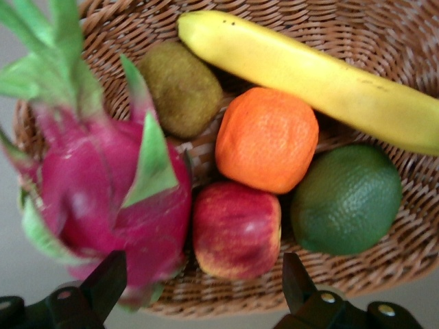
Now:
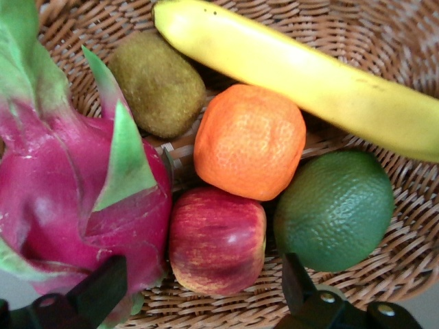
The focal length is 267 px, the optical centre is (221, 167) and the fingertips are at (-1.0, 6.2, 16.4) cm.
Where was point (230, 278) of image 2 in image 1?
[249, 262]
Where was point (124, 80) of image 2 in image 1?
[150, 86]
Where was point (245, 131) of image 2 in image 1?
[266, 131]
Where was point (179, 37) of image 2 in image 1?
[201, 46]
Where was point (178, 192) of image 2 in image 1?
[197, 188]
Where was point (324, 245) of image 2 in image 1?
[341, 230]
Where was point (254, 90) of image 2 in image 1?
[273, 93]
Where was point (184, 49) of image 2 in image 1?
[206, 56]
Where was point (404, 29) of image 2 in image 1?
[406, 31]
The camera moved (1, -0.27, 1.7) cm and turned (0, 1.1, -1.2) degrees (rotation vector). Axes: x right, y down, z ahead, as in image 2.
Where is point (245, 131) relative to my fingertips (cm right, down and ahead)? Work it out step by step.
In image 1: (266, 131)
Lens distortion: small, but there's too little parallax to triangulate reliably
Estimated depth ≈ 14.6 cm
Right of the camera = (x − centre x) × depth / focal length = (245 − 221) × 14.6 / 267 = 1.3 cm
Down from the camera = (y − centre y) × depth / focal length = (131 − 167) × 14.6 / 267 = -2.0 cm
From the fingertips = (right, down, depth) − fingertips = (1.3, -2.0, 14.6) − (-1.0, 6.2, 16.4) = (2.3, -8.2, -1.8) cm
Would the fingertips close on that exact spot? no
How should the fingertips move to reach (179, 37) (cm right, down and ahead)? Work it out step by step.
In image 1: (201, 46)
Lens distortion: small
Without the rotation = (201, 46) rotated by (0, -1.1, 1.2) degrees = (198, 45)
Disparity in x = 198 − 179 = 19 px
Pixels from centre = 198 − 221 = -23 px
Depth = (focal length × move right − pixels from centre × move ahead) / disparity = (267 × 1 − (-23) × 1.7) / 19 = (267 − (-39.1)) / 19 = 306.1 / 19 = 16.1 cm
Right of the camera = (x − centre x) × depth / focal length = (179 − 221) × 16.1 / 267 = -2.5 cm
Down from the camera = (y − centre y) × depth / focal length = (37 − 167) × 16.1 / 267 = -7.8 cm
From the fingertips = (right, down, depth) − fingertips = (-2.5, -7.8, 16.1) − (-1.0, 6.2, 16.4) = (-1.5, -14.0, -0.3) cm
Would the fingertips close on that exact spot? no
